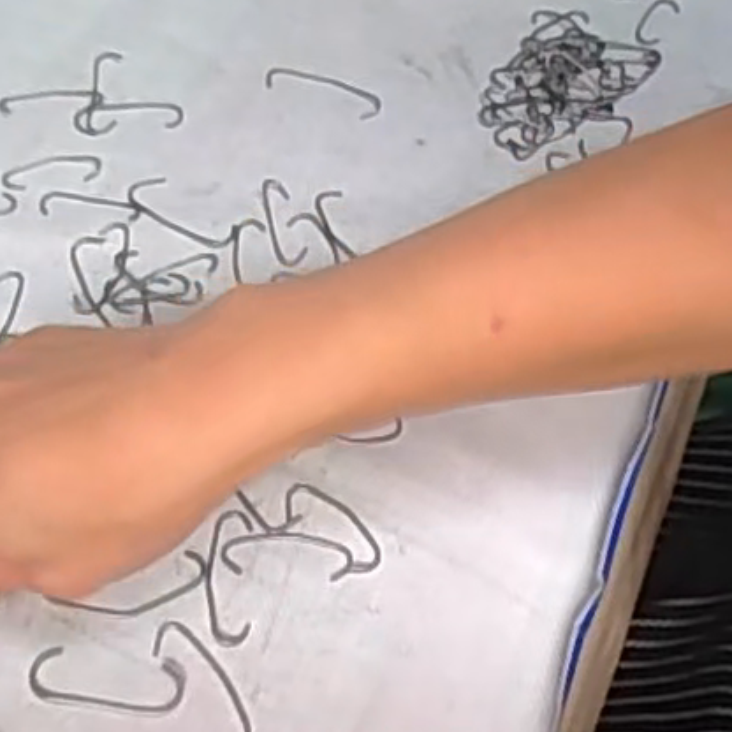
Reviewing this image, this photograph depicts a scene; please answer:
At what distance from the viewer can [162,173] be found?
42.9 centimetres

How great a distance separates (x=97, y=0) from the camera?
1.573 feet

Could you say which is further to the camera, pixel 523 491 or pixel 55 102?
pixel 55 102

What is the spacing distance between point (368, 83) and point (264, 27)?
0.056 metres

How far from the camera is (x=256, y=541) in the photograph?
356 mm

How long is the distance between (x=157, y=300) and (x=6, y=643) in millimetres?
125

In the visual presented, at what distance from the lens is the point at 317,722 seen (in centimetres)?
32.9

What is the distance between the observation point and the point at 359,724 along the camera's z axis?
328 mm

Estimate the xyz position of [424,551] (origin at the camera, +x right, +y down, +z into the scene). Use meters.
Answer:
(0.018, 0.056, 0.357)

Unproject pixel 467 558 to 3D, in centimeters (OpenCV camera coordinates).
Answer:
(3.1, 5.8, 35.6)

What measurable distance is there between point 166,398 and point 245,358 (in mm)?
21

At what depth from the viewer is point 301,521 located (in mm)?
361

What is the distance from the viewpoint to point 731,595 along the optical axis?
495 millimetres

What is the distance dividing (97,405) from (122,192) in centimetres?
16.7

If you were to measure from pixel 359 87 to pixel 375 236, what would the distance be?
0.257 ft

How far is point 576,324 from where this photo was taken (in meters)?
0.282

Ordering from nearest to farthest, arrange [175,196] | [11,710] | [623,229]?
[623,229]
[11,710]
[175,196]

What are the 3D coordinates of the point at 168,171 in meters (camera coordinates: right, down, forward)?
(-0.078, -0.077, 0.430)

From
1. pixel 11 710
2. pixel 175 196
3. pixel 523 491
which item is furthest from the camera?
pixel 175 196

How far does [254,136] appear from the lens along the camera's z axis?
44.3 cm

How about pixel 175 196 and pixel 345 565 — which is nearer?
pixel 345 565

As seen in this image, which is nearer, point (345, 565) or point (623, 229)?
point (623, 229)

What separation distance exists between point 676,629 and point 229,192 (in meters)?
0.271
